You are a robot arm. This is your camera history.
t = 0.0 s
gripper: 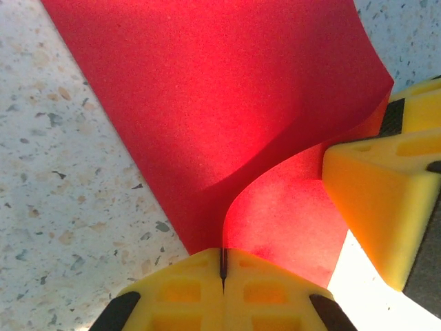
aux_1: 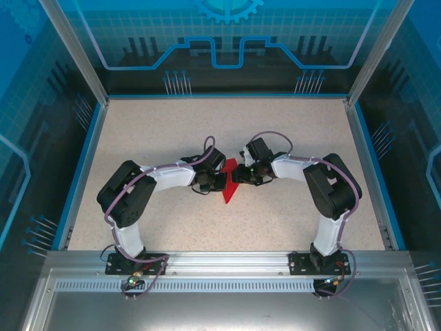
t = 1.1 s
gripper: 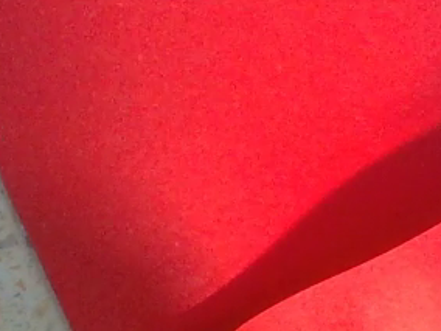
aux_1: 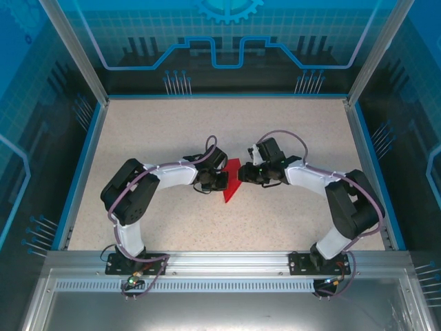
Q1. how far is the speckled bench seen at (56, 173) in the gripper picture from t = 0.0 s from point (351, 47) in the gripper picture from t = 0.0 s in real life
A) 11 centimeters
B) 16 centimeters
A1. A)

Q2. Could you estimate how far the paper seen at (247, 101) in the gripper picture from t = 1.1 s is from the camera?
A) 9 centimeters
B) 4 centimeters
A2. A)

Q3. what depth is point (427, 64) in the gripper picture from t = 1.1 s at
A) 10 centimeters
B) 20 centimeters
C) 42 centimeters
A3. A)

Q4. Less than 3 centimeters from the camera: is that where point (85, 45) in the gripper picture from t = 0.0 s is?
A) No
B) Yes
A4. A)

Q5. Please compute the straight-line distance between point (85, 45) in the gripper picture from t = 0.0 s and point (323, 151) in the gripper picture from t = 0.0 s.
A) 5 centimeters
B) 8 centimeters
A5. B)

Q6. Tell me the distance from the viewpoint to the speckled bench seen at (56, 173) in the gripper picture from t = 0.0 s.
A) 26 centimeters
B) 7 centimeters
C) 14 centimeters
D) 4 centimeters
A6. B)

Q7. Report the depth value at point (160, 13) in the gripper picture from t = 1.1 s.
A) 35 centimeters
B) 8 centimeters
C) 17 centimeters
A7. B)

